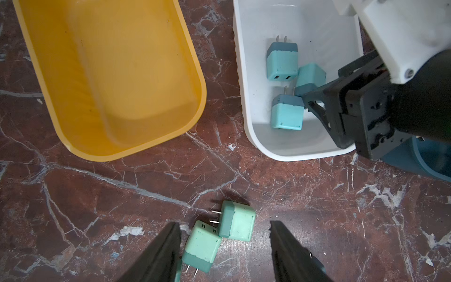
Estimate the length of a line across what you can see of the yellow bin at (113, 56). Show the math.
True span ~ 16.2 cm
Opposite edges: (41, 87), (190, 37)
Span in the image = sqrt((190 - 41)**2 + (87 - 37)**2) = 157 px
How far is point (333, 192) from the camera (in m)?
0.260
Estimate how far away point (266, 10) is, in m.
0.259
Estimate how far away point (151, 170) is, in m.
0.232
